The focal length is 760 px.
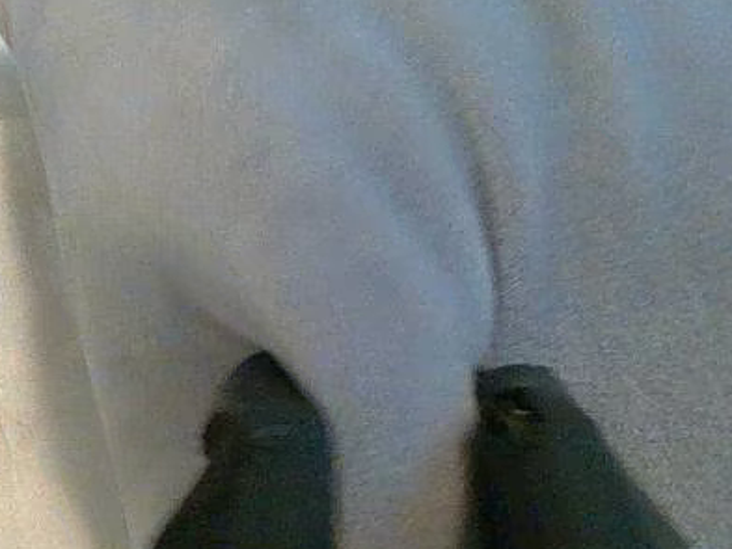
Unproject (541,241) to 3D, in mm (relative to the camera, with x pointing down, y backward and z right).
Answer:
(-4, -103, 23)

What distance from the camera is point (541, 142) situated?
0.108m

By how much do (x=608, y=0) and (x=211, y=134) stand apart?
0.219 feet

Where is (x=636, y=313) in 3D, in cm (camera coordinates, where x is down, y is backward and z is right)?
(0.5, -10.2, 3.6)

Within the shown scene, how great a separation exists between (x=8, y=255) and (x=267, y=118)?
0.610 ft

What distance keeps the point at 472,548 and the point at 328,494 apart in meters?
0.018

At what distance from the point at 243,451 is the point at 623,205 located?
2.61 inches

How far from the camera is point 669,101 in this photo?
0.117m

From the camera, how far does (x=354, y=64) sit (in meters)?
0.105

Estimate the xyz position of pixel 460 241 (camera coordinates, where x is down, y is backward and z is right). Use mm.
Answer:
(-4, -95, 12)

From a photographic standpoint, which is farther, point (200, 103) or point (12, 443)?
point (12, 443)

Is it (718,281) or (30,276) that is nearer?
(718,281)

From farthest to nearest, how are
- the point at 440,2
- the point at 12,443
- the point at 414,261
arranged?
the point at 12,443 > the point at 440,2 > the point at 414,261

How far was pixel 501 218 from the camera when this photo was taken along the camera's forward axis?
0.102m

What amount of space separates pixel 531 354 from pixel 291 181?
0.037 meters

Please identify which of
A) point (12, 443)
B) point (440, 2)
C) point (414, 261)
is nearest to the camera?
point (414, 261)

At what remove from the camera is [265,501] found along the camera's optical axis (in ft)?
0.209

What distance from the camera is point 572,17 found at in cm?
12.0

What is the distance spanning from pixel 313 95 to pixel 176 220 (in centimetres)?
2.4

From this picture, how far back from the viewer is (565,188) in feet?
0.352

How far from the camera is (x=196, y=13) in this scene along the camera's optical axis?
117 mm

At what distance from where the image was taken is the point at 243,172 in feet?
0.310

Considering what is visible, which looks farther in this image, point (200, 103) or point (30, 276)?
point (30, 276)
